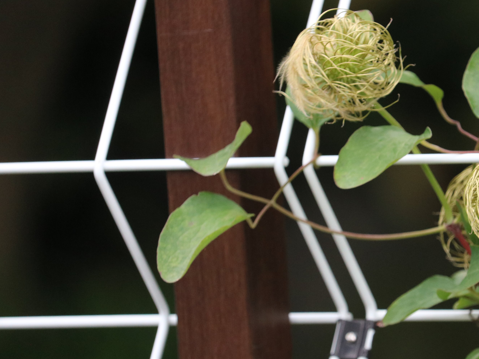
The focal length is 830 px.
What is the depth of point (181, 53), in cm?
40.3
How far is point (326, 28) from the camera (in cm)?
37.4
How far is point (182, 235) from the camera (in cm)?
36.9
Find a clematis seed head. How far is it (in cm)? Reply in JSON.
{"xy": [341, 67], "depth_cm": 36.2}
